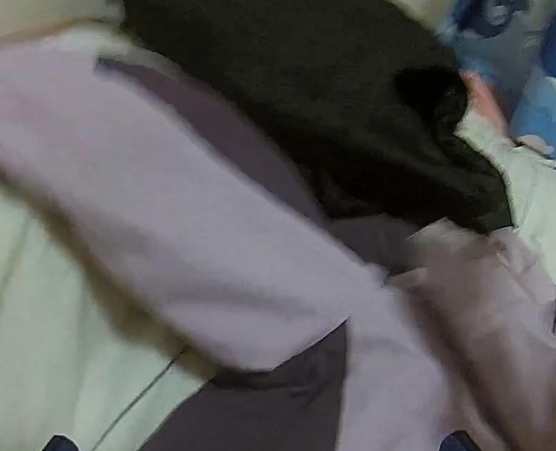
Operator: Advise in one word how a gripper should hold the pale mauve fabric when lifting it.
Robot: Gently
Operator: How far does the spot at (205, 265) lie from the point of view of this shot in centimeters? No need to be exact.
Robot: About 21 centimetres from the camera.
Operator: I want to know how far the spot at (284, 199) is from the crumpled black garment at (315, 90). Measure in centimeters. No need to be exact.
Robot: About 12 centimetres.
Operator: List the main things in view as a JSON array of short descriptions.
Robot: ["pale mauve and dark purple-grey fabric", "black fabric", "pale sheet-like surface", "blue patterned item", "gripper tips"]
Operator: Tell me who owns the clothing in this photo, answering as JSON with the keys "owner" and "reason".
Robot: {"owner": null, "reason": "The photo doesn't show who the clothing belongs to, so I can't tell."}
